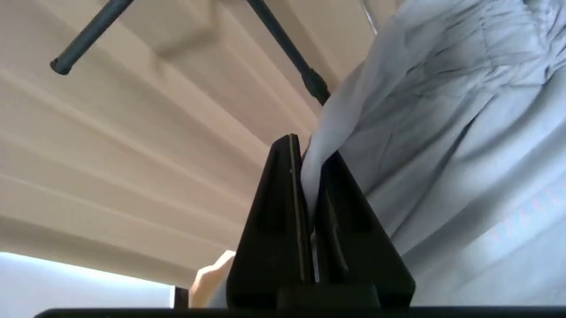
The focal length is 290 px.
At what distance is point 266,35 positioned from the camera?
57.2cm

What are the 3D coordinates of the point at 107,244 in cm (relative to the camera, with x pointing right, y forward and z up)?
(-65.8, 109.1, -33.5)

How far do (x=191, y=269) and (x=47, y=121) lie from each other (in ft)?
3.535

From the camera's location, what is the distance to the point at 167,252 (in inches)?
48.26

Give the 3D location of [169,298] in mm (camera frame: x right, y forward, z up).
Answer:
(-560, 1447, -718)

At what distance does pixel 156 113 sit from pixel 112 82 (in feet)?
0.351

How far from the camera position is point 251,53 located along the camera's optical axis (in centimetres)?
58.2

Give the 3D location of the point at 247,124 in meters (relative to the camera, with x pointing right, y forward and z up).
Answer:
(-0.081, 0.719, 0.080)

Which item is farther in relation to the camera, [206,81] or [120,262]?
[120,262]

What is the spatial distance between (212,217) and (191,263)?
0.492 m

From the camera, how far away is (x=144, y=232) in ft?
3.491

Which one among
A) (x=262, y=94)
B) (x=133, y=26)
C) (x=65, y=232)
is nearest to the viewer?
(x=133, y=26)

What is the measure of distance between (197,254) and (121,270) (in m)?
0.335

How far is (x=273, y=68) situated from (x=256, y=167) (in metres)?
0.344

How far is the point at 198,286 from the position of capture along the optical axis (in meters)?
1.499

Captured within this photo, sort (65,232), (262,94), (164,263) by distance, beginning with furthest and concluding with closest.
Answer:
(164,263) > (65,232) > (262,94)

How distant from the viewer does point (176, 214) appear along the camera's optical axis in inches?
39.21

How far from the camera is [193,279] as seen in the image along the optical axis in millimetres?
1519

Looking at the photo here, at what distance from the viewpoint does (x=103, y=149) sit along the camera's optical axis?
71.3cm

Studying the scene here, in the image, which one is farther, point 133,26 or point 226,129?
point 226,129

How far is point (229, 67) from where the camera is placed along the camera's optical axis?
609 millimetres

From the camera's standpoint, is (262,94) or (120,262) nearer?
(262,94)

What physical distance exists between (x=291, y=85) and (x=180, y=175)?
16.18 inches
